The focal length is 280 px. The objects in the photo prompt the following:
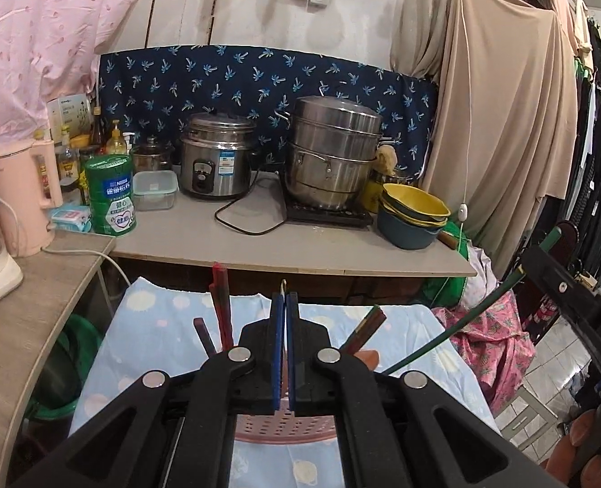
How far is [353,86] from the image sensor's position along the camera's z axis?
966mm

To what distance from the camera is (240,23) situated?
85.0 centimetres

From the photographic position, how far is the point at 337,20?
2.940 ft

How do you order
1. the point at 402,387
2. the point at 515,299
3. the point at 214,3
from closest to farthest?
the point at 402,387 → the point at 214,3 → the point at 515,299

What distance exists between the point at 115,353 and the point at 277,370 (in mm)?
424

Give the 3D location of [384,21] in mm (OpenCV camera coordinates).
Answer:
(402, -997, 915)

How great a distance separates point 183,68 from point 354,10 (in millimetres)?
777

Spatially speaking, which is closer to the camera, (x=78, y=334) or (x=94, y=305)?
(x=78, y=334)

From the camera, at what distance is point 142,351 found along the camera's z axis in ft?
1.235

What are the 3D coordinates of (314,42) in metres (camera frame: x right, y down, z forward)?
(0.069, -0.843, 0.943)

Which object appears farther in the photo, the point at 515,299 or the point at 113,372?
the point at 515,299

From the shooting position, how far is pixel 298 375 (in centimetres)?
7.7

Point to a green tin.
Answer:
(110,194)

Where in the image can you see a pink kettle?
(22, 196)

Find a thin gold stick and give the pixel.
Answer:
(282, 284)

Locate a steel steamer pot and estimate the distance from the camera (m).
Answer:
(333, 151), 0.735 m

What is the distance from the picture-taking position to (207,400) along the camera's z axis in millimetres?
59

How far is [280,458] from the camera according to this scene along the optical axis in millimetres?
292

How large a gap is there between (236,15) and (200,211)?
837 mm

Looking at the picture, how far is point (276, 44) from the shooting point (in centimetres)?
92.6

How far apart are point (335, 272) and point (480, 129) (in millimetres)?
938

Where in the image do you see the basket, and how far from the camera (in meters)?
(284, 428), 0.288 meters

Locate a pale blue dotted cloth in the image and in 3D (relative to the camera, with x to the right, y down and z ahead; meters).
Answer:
(158,340), at (-0.236, 0.167, 0.404)
